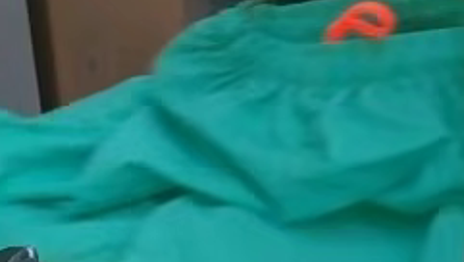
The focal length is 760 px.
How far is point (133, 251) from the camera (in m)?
0.406
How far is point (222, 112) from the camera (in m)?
0.456
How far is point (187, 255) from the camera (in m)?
0.404
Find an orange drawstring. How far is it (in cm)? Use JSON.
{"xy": [357, 24], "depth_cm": 45.2}
